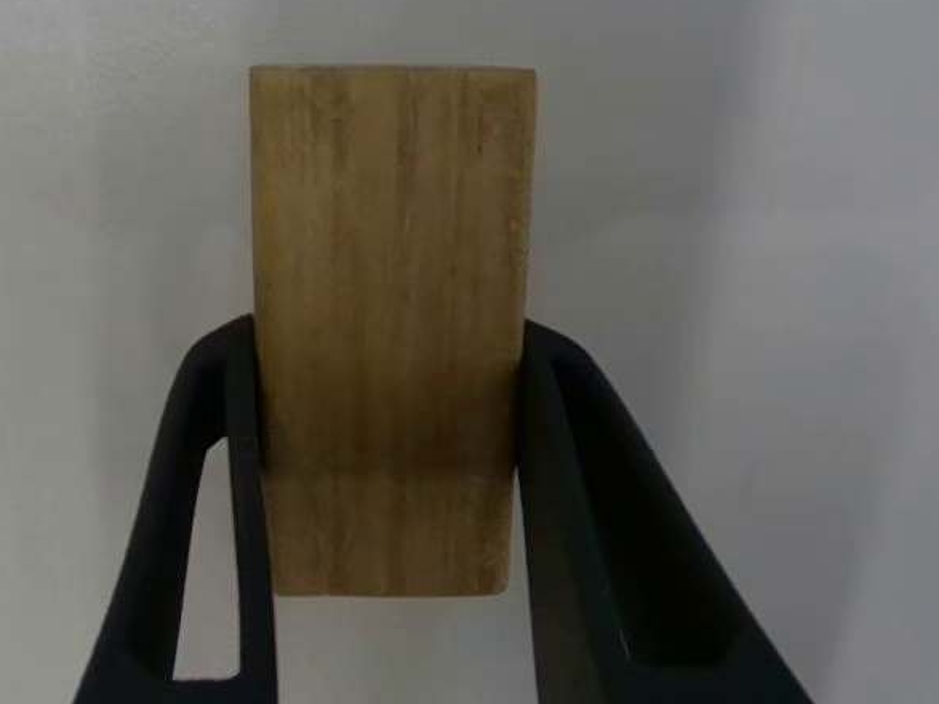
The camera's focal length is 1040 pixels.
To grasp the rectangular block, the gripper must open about 27 mm.
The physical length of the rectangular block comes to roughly 57 mm.
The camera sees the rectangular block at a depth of 99 mm.
